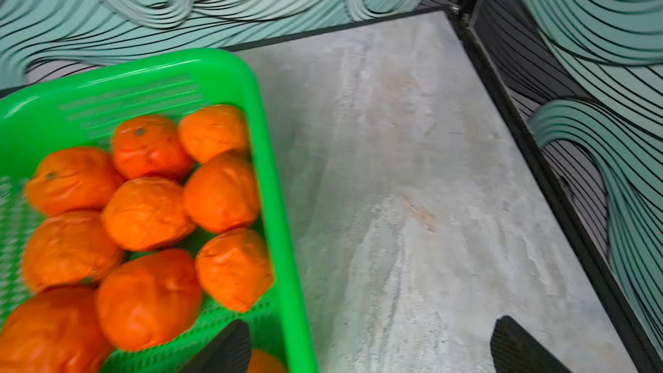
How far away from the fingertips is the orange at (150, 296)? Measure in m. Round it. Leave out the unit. 0.22
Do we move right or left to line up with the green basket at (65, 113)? left
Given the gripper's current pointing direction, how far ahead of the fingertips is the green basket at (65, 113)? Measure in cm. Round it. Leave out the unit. 22
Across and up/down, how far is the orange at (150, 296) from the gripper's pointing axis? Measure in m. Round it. left by 0.17 and down by 0.09
